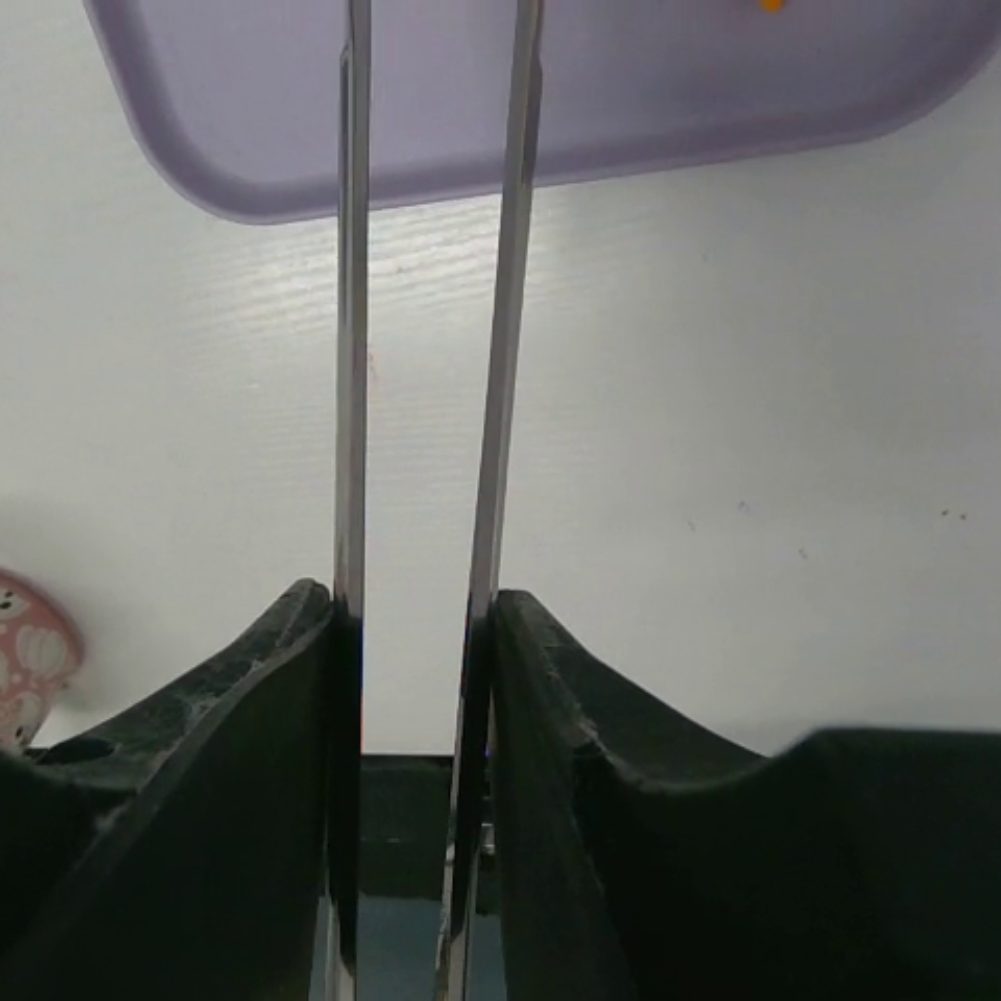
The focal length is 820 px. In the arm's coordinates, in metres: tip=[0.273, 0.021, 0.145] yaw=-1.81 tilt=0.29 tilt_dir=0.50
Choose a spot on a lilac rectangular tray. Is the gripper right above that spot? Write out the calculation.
Lilac rectangular tray: pixel (655, 84)
Where the gripper would land: (501, 306)
Error right in the image ≈ 0.035 m
Error up in the image ≈ 0.063 m
Image right, in the arm's axes = (cos(yaw), sin(yaw)) = (cos(-1.81), sin(-1.81)) = (-0.237, -0.972)
Image up, in the arm's axes = (-sin(yaw), cos(yaw)) = (0.972, -0.237)
Move = error right × image right + error up × image up = 0.035 × (-0.237, -0.972) + 0.063 × (0.972, -0.237) = (0.053, -0.049) m
Target = tip + move = (0.273, 0.021) + (0.053, -0.049) = (0.326, -0.028) m
Distance to move = √(0.053² + (-0.049)²) = 0.072 m
Lined up (within 0.02 m)? 0.072 ≥ 0.02, so no
